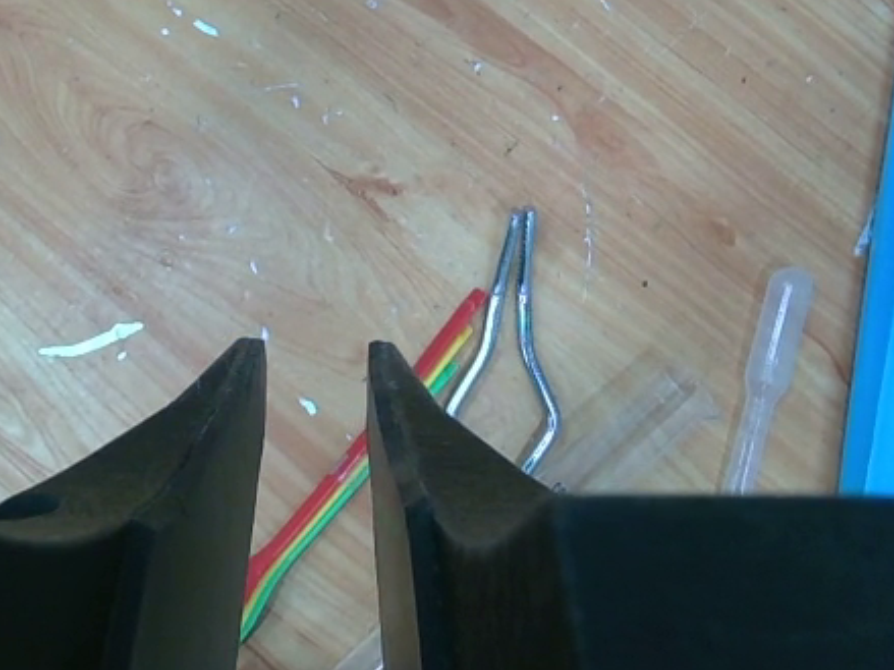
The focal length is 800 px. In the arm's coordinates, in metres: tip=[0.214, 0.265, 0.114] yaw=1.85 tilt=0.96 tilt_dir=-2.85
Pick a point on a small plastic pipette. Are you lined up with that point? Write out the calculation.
Small plastic pipette: at (791, 288)
Where the gripper would land if lowered straight down: (333, 351)
Offset right in the image ≈ 0.140 m
Offset up in the image ≈ 0.019 m
Image right, in the arm's axes = (cos(yaw), sin(yaw)) = (cos(1.85), sin(1.85)) = (-0.276, 0.961)
Image up, in the arm's axes = (-sin(yaw), cos(yaw)) = (-0.961, -0.276)
Move = offset right × image right + offset up × image up = 0.140 × (-0.276, 0.961) + 0.019 × (-0.961, -0.276) = (-0.057, 0.129) m
Goal = tip + move = (0.214, 0.265) + (-0.057, 0.129) = (0.157, 0.394) m
Length of the move = √((-0.057)² + 0.129²) = 0.141 m
Lined up (within 0.02 m)? 0.141 ≥ 0.02, so no
